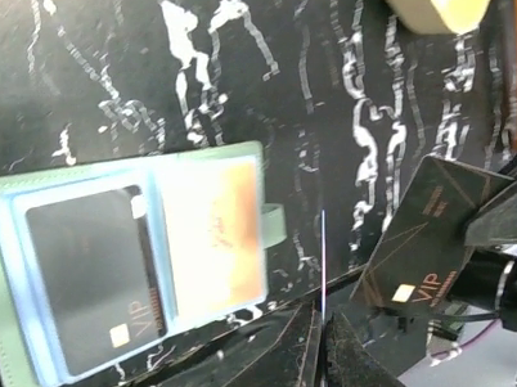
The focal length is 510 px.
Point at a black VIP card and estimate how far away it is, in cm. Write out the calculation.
Position in the image: (90, 241)
Edge pixels: (47, 293), (153, 267)
Size in pixels = √((153 - 47)² + (293 - 267)²) = 109 px
Real size ≈ 5.1 cm
Distance from the camera = focal length · real size / size in pixels = 510 · 5.1 / 109 = 23.9 cm
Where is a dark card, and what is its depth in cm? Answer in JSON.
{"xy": [419, 257], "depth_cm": 24.9}
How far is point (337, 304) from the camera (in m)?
0.41
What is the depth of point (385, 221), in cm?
42.9
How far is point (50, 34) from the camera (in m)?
0.21
